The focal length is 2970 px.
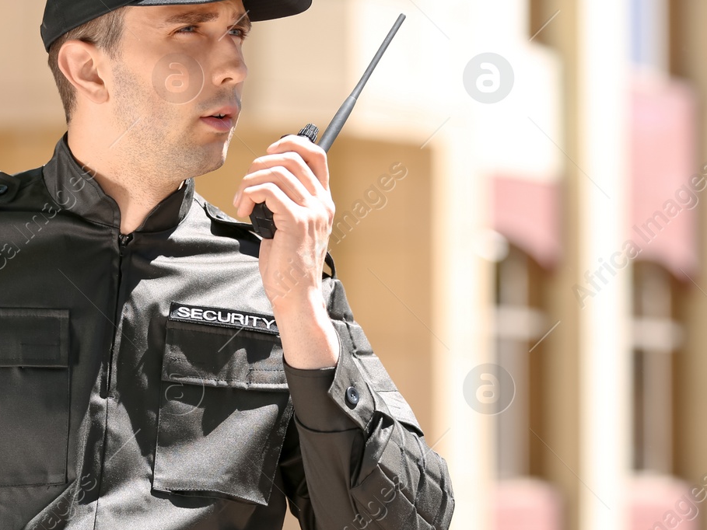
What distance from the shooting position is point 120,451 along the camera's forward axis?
4759 millimetres

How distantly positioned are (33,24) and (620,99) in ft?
27.0

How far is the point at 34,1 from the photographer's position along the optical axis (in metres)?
23.1

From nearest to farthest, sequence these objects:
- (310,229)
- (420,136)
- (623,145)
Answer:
1. (310,229)
2. (420,136)
3. (623,145)

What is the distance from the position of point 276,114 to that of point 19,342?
1831cm

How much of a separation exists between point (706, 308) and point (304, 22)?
10454mm

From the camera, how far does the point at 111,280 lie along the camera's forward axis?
5.03 meters

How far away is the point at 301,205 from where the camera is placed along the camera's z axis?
469cm

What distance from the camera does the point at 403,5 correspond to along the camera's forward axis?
24045mm

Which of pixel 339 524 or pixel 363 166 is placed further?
pixel 363 166

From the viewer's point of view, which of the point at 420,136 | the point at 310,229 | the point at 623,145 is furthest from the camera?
the point at 623,145

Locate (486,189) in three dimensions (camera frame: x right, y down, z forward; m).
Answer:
(1.19, -0.68, 26.57)

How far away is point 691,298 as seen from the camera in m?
32.6

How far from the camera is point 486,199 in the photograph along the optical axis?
87.3ft

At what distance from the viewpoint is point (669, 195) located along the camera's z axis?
3177cm

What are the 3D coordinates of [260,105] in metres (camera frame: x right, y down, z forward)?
(-0.72, -1.24, 22.98)

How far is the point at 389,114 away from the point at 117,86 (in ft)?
62.4

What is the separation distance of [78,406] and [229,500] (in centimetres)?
29

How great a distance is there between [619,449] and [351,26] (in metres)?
7.60

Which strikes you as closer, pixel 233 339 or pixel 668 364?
pixel 233 339

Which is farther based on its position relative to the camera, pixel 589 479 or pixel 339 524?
pixel 589 479

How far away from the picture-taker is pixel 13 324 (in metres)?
4.84

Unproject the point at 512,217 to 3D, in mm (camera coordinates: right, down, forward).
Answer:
(1464, -439, 27304)
